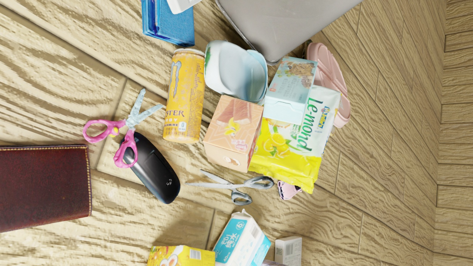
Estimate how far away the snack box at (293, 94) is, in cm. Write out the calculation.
Edge pixels: (297, 57), (279, 121)
Actual size across the line of sight ≈ 13.0 cm
Apparent size = √((297 − 279)² + (121 − 57)²) = 66 px
Focal length ≈ 340 px
Depth = focal length × actual size ÷ apparent size = 340 × 13.0 ÷ 66 = 67.0 cm
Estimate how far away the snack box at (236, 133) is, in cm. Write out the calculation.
Edge pixels: (242, 100), (222, 166)
Actual size across the line of sight ≈ 12.1 cm
Apparent size = √((242 − 222)² + (166 − 100)²) = 69 px
Depth = focal length × actual size ÷ apparent size = 340 × 12.1 ÷ 69 = 59.6 cm
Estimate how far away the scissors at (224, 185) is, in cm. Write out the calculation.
Edge pixels: (185, 184), (274, 183)
Actual size across the line of sight ≈ 16.3 cm
Apparent size = √((274 − 185)² + (184 − 183)²) = 89 px
Depth = focal length × actual size ÷ apparent size = 340 × 16.3 ÷ 89 = 62.3 cm
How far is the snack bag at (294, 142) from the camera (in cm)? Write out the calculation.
Edge pixels: (316, 85), (287, 183)
Actual size across the line of sight ≈ 21.4 cm
Apparent size = √((316 − 287)² + (183 − 85)²) = 102 px
Depth = focal length × actual size ÷ apparent size = 340 × 21.4 ÷ 102 = 71.3 cm
